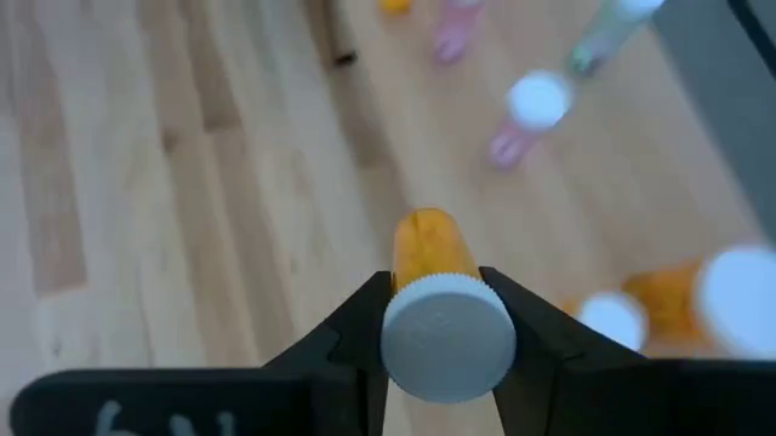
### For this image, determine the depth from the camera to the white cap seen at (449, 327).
About 7 centimeters.

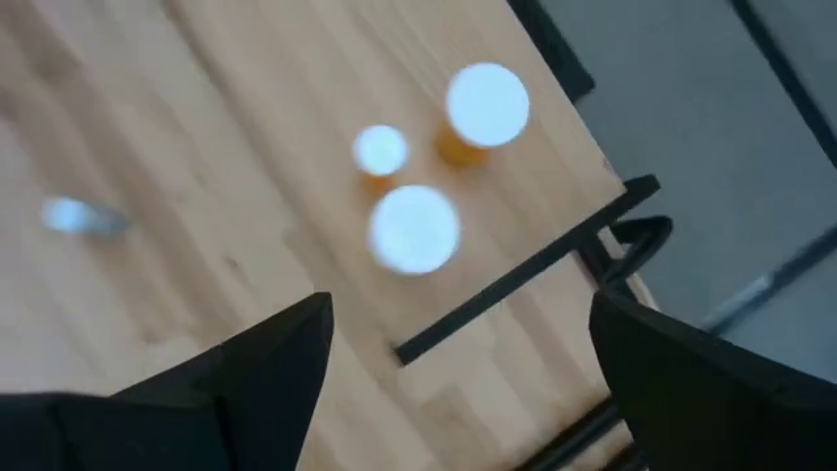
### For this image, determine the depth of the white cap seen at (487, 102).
About 23 centimeters.

